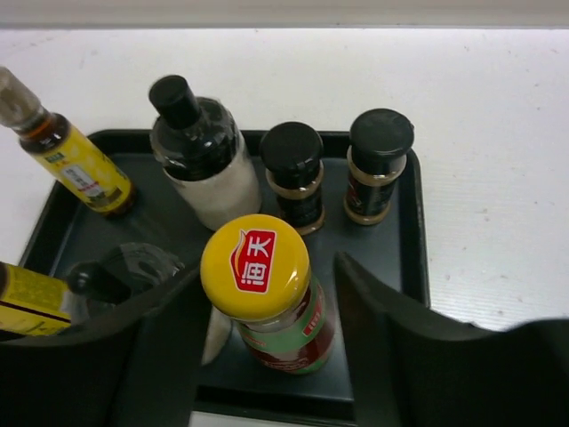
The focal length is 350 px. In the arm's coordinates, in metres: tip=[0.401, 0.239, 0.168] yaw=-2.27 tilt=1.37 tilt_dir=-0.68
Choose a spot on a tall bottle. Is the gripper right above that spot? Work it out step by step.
Tall bottle: pixel (196, 138)
Where the gripper would land: (274, 261)
Error right in the image ≈ -0.055 m
Error up in the image ≈ 0.097 m
Image right, in the arm's axes = (cos(yaw), sin(yaw)) = (cos(-2.27), sin(-2.27)) = (-0.644, -0.765)
Image up, in the arm's axes = (-sin(yaw), cos(yaw)) = (0.765, -0.644)
Move = error right × image right + error up × image up = -0.055 × (-0.644, -0.765) + 0.097 × (0.765, -0.644) = (0.110, -0.020) m
Goal = tip + move = (0.401, 0.239) + (0.110, -0.020) = (0.511, 0.219) m
Distance to move = √(0.110² + (-0.020)²) = 0.112 m
Lined up (within 0.02 m)? 0.112 ≥ 0.02, so no
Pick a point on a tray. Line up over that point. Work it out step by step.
Tray: pixel (69, 235)
Where the gripper would land: (274, 261)
Error right in the image ≈ -0.221 m
Error up in the image ≈ 0.091 m
Image right, in the arm's axes = (cos(yaw), sin(yaw)) = (cos(-2.27), sin(-2.27)) = (-0.644, -0.765)
Image up, in the arm's axes = (-sin(yaw), cos(yaw)) = (0.765, -0.644)
Move = error right × image right + error up × image up = -0.221 × (-0.644, -0.765) + 0.091 × (0.765, -0.644) = (0.212, 0.110) m
Goal = tip + move = (0.401, 0.239) + (0.212, 0.110) = (0.613, 0.349) m
Distance to move = √(0.212² + 0.110²) = 0.239 m
Lined up before the move (within 0.02 m)? 0.239 ≥ 0.02, so no
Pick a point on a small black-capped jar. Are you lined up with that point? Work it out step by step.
Small black-capped jar: pixel (382, 135)
Where the gripper would land: (274, 261)
Error right in the image ≈ 0.064 m
Error up in the image ≈ 0.095 m
Image right, in the arm's axes = (cos(yaw), sin(yaw)) = (cos(-2.27), sin(-2.27)) = (-0.644, -0.765)
Image up, in the arm's axes = (-sin(yaw), cos(yaw)) = (0.765, -0.644)
Move = error right × image right + error up × image up = 0.064 × (-0.644, -0.765) + 0.095 × (0.765, -0.644) = (0.031, -0.110) m
Goal = tip + move = (0.401, 0.239) + (0.031, -0.110) = (0.432, 0.129) m
Distance to move = √(0.031² + (-0.110)²) = 0.114 m
Lined up (within 0.02 m)? 0.114 ≥ 0.02, so no
